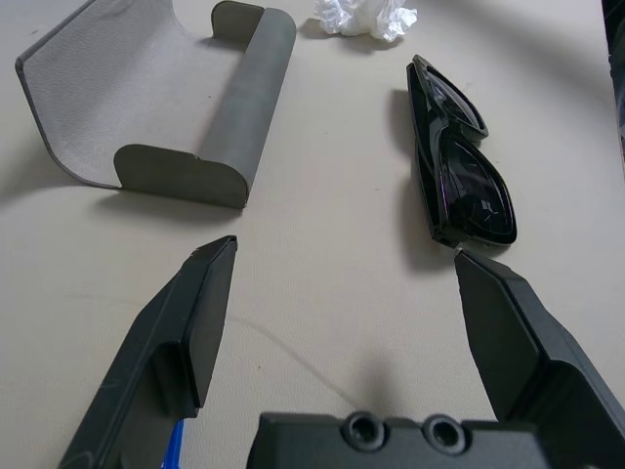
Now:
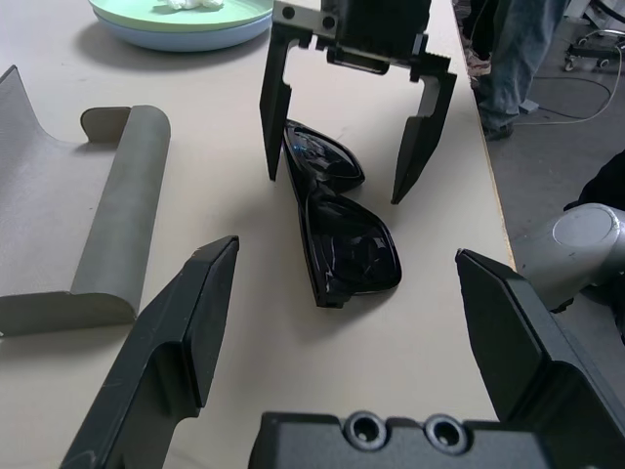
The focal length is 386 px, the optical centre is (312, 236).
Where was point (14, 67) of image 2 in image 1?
out of view
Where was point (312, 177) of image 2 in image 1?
[443, 115]
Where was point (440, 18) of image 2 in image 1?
out of view
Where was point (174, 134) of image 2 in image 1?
[296, 49]
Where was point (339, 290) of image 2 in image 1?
[459, 229]
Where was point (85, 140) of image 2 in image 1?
[210, 34]
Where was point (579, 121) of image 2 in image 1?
out of view
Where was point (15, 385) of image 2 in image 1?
[124, 234]
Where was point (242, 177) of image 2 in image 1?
[360, 104]
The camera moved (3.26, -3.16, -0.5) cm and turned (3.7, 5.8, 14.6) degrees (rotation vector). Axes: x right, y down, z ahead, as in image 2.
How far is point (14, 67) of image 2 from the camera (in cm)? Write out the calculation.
In image 1: out of view, so can't triangulate
Depth ~ 23.9 cm
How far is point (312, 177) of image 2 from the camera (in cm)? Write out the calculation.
In image 1: (443, 115)
Lens distortion: small
With the camera's turn undone = (443, 115) rotated by (-3.7, -5.8, -14.6) degrees = (369, 121)
Disparity in x = 369 - 312 = 57 px
Pixels from centre = 369 - 312 = 57 px
Depth = (focal length * move right - pixels from centre * move ahead) / disparity = (386 * 3.26 - 57 * (-0.5)) / 57 = (1258.36 - (-28.5)) / 57 = 1286.86 / 57 = 22.6 cm
